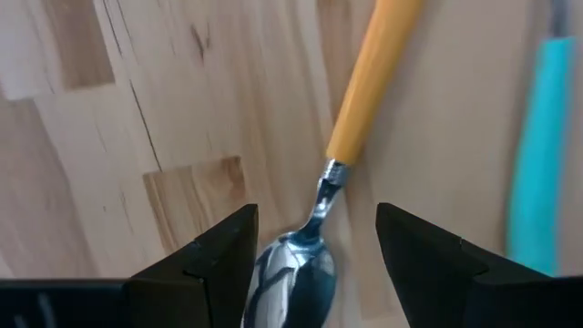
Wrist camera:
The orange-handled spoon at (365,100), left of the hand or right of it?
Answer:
Pretty sure it's right.
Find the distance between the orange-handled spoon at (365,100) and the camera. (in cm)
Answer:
12.3 cm or so.
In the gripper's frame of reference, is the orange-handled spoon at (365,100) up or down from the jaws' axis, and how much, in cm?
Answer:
Looks like 3.9 cm up.
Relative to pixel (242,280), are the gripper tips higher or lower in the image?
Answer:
The gripper tips are higher in the image.
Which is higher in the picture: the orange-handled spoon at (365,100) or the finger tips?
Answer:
The orange-handled spoon at (365,100) is higher in the picture.
